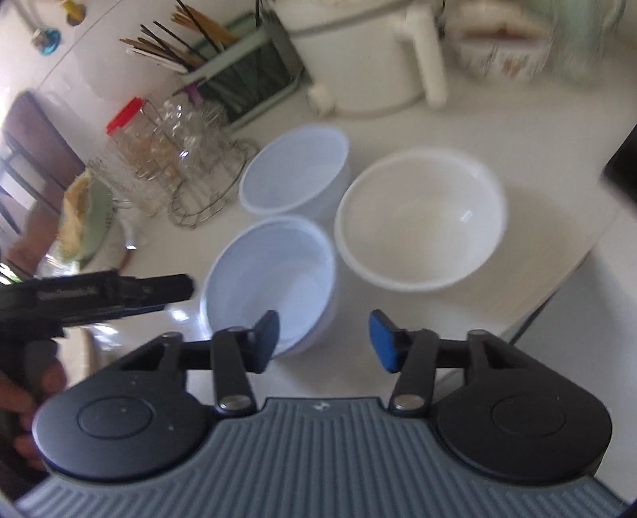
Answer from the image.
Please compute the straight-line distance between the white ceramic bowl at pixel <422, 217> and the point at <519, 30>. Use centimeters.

34.4 cm

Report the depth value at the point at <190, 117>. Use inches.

11.8 in

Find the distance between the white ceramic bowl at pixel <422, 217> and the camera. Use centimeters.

23.8 cm

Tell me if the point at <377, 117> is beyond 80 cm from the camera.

No

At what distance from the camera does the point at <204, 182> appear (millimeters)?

414 mm

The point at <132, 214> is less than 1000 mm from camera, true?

Yes

